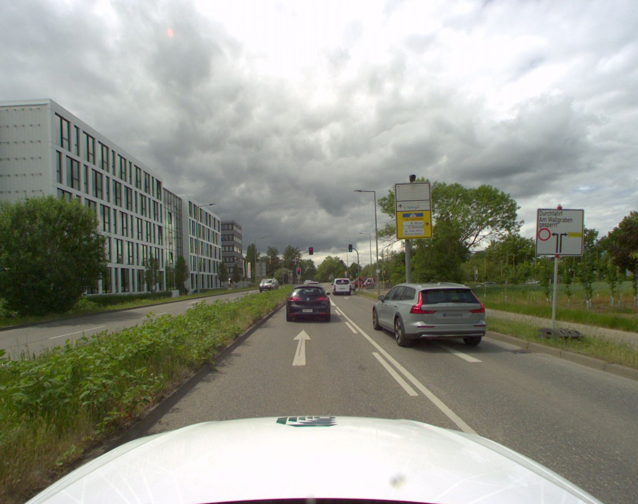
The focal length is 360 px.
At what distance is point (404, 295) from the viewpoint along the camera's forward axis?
869 centimetres

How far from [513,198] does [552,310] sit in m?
23.9

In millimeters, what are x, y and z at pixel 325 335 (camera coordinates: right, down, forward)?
(162, 2340, 10107)

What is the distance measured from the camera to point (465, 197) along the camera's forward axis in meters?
37.5

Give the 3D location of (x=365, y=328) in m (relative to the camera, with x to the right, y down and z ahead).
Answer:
(1.47, 2.43, 11.43)

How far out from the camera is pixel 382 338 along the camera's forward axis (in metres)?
9.43

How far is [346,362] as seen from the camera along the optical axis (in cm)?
665

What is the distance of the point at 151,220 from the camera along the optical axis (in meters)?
52.7

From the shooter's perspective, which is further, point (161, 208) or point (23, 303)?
point (161, 208)

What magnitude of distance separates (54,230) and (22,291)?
155 inches

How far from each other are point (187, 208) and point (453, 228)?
51288mm

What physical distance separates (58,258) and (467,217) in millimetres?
38737

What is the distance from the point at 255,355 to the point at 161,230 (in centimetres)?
5488

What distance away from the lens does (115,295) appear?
1561 inches

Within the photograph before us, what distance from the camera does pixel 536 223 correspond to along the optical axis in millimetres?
8139

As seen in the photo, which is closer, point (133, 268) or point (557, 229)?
point (557, 229)

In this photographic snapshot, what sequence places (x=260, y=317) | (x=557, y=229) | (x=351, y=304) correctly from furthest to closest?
(x=351, y=304) → (x=260, y=317) → (x=557, y=229)

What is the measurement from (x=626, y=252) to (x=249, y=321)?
20.0 metres

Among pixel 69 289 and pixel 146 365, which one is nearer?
pixel 146 365

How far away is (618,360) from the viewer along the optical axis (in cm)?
591

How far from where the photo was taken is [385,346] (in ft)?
27.3

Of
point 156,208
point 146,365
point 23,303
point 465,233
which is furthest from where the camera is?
point 156,208

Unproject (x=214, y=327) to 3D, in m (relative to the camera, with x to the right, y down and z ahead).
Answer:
(-2.40, 1.71, 8.01)
